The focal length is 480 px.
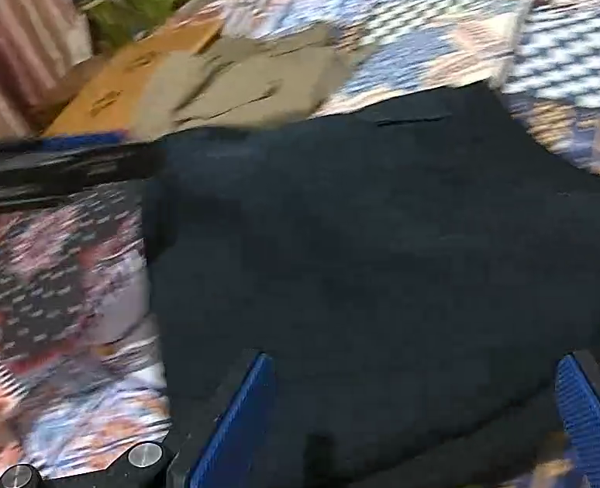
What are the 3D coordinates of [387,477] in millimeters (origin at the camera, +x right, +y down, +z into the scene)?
(27, 80, 147)

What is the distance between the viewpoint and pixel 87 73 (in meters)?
1.224

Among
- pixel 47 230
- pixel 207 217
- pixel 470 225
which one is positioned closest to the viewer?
pixel 470 225

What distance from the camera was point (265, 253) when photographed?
217 mm

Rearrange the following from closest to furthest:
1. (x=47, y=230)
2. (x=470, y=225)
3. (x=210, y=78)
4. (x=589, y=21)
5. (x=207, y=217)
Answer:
(x=470, y=225)
(x=207, y=217)
(x=589, y=21)
(x=47, y=230)
(x=210, y=78)

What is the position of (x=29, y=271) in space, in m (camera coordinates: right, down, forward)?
(-0.263, 0.026, 0.405)

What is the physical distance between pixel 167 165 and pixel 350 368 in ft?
0.491

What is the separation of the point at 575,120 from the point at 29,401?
436mm

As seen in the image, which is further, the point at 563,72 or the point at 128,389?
the point at 563,72

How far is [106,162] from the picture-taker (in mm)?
217

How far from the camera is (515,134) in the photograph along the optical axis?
0.802 ft

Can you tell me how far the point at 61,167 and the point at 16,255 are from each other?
1.018 feet

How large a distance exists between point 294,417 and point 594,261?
0.138 m

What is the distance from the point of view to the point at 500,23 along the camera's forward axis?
1.168 feet

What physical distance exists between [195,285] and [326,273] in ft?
0.212

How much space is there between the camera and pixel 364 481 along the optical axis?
0.487ft

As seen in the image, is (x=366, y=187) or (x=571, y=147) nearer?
(x=366, y=187)

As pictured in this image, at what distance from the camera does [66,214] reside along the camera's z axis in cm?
44.0

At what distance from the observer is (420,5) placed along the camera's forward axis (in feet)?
1.780

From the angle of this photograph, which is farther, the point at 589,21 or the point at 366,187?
the point at 589,21

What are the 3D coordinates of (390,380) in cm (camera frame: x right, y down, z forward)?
(3.1, 4.8, 16.2)

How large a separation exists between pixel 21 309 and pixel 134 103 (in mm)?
505

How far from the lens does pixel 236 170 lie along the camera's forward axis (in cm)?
23.7
